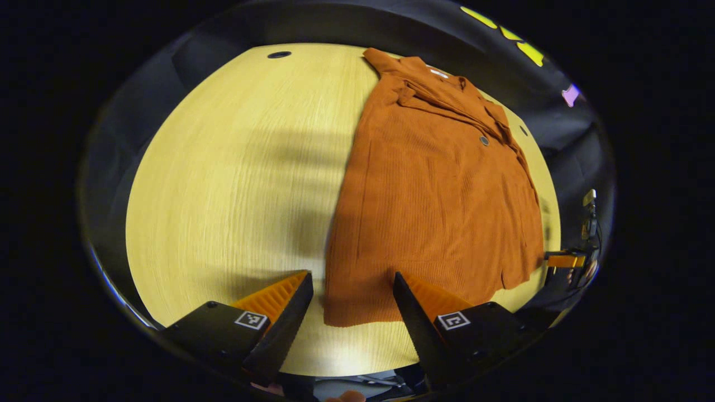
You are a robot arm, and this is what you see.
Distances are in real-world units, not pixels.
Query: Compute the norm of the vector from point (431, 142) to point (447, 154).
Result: 32 mm
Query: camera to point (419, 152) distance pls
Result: 215 mm
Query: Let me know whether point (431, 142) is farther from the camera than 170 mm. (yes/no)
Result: yes
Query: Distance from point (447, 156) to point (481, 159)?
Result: 93 mm
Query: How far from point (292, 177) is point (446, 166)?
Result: 201 mm
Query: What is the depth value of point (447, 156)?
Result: 228 mm
